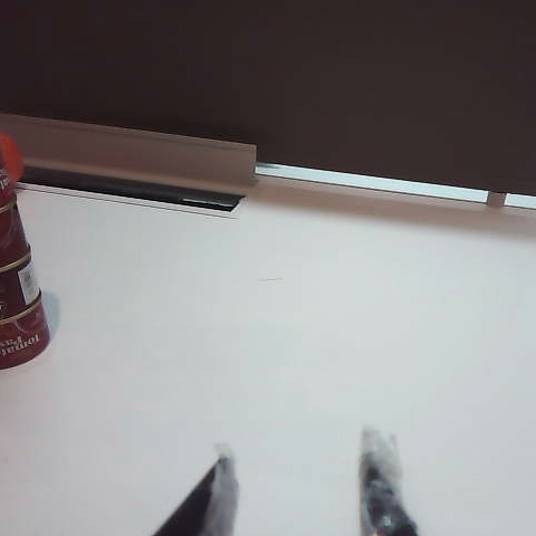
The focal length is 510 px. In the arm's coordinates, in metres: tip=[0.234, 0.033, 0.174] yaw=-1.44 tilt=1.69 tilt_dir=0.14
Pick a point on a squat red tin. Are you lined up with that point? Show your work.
Squat red tin: pixel (11, 341)
Going straight down, the gripper lands: below the image
Error right in the image ≈ -0.203 m
Error up in the image ≈ 0.206 m
Image right, in the arm's axes = (cos(yaw), sin(yaw)) = (cos(-1.44), sin(-1.44)) = (0.130, -0.991)
Image up, in the arm's axes = (-sin(yaw), cos(yaw)) = (0.991, 0.130)
Move = error right × image right + error up × image up = -0.203 × (0.130, -0.991) + 0.206 × (0.991, 0.130) = (0.178, 0.228) m
New position = tip + move = (0.234, 0.033) + (0.178, 0.228) = (0.412, 0.261) m
Length of the move = √(0.178² + 0.228²) = 0.289 m
Lined up (within 0.02 m)? 0.289 ≥ 0.02, so no
